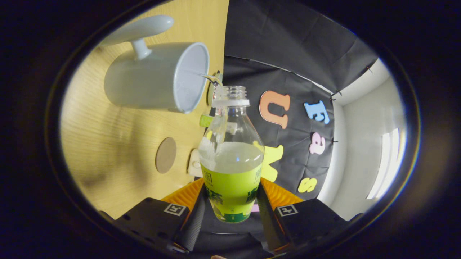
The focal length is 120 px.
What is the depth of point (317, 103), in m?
0.966
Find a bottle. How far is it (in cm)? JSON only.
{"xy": [231, 148], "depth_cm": 8.7}
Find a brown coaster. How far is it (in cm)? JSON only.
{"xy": [165, 155], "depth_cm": 29.2}
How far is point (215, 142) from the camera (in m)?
0.090
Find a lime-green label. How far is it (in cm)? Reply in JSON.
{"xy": [231, 187], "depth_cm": 8.9}
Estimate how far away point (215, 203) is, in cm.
10.4
